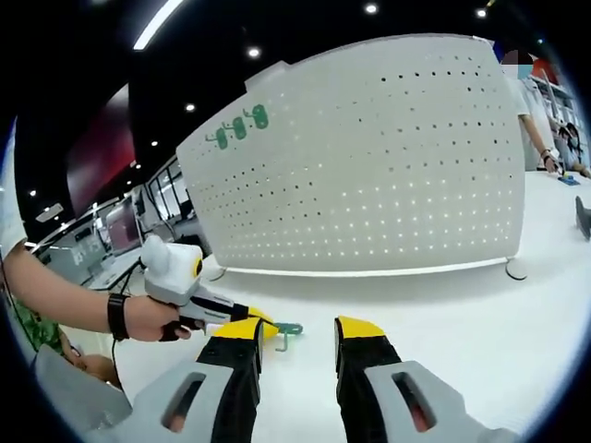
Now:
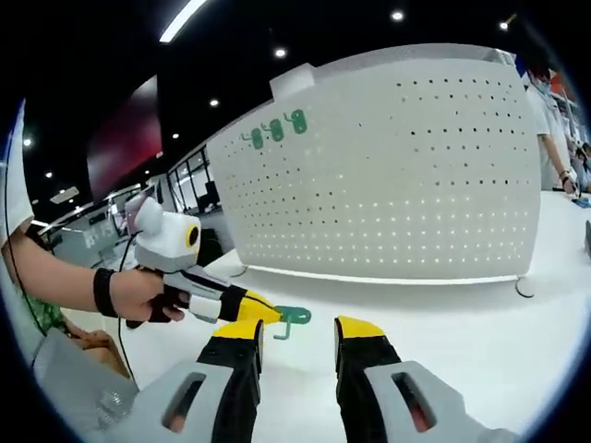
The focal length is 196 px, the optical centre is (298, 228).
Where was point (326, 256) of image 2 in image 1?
[299, 252]
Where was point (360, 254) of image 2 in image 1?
[334, 247]
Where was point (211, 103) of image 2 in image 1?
[186, 108]
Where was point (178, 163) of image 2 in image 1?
[159, 171]
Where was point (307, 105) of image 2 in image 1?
[268, 99]
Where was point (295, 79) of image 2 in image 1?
[269, 78]
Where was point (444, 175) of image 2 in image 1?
[415, 157]
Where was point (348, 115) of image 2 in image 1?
[309, 105]
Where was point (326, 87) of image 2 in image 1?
[285, 79]
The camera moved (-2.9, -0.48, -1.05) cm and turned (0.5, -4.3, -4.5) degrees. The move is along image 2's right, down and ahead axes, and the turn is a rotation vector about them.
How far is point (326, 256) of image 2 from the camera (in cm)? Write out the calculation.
Same point in image 1: (299, 252)
Lens distortion: small
With the camera's turn undone = (299, 252) rotated by (-0.5, 4.3, 4.5) degrees = (312, 254)
Disparity in x = 312 - 326 = -14 px
Pixels from centre = 312 - 298 = 14 px
Depth = (focal length * move right - pixels from centre * move ahead) / disparity = (196 * (-2.9) - 14 * (-1.05)) / (-14) = (-568.4 - (-14.7)) / (-14) = -553.7 / (-14) = 39.6 cm
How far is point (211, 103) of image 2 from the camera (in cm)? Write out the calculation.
Same point in image 1: (186, 108)
Lens distortion: too large to triangulate
Depth: about 293.4 cm
